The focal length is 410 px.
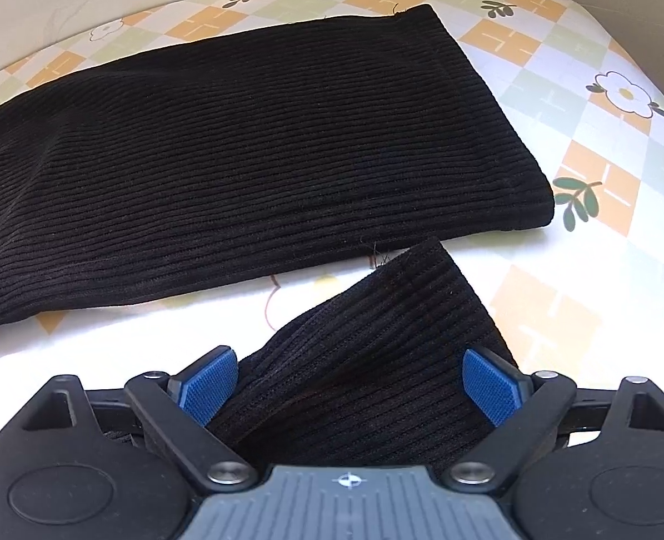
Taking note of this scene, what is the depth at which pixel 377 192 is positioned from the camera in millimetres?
183

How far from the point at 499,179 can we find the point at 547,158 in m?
0.05

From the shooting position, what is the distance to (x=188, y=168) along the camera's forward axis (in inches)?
7.82

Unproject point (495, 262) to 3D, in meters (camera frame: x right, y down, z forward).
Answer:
(0.074, -0.003, 0.178)

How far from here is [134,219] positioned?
185 millimetres

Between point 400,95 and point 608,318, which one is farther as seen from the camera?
point 400,95

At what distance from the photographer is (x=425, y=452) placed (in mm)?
130

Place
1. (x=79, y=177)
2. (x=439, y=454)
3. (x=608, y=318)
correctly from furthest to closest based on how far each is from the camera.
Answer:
(x=79, y=177)
(x=608, y=318)
(x=439, y=454)

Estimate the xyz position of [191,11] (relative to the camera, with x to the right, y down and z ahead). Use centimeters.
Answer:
(-12.7, -22.6, 29.9)

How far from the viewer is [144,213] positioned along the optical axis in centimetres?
18.7

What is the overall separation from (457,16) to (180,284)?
28.6 centimetres

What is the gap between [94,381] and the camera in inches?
6.30

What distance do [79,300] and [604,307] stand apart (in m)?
0.25

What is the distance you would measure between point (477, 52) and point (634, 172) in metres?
0.14

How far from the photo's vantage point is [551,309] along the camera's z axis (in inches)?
6.52

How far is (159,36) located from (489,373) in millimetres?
342

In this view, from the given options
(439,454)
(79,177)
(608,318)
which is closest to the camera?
(439,454)

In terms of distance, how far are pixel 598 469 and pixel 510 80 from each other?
10.17 inches

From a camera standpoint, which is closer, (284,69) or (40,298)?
(40,298)

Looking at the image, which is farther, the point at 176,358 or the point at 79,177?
the point at 79,177

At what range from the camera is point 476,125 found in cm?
20.3

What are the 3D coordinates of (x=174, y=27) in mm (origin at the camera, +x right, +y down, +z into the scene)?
(-136, -203, 289)

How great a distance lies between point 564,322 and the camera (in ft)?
0.53
